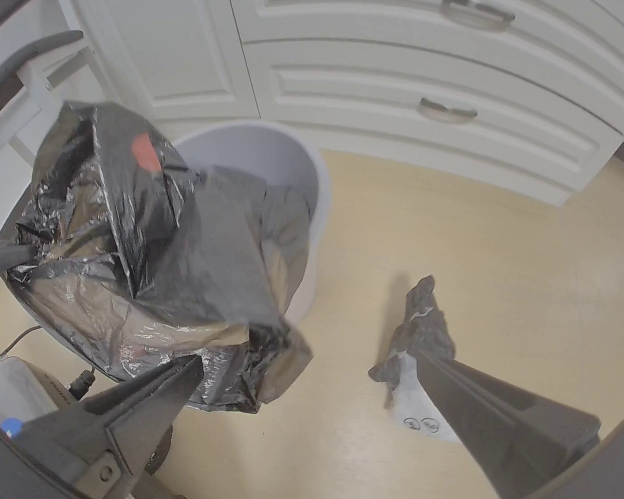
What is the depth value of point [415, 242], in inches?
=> About 16.5 in from the camera.
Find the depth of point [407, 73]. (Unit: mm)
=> That's 323 mm.
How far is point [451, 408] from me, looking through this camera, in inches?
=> About 2.6 in from the camera.
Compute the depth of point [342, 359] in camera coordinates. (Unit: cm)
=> Approximately 33.9 cm.
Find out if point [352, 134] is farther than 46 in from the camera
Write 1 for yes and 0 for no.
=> 0
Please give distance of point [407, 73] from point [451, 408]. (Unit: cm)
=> Somewhere around 45.5 cm.
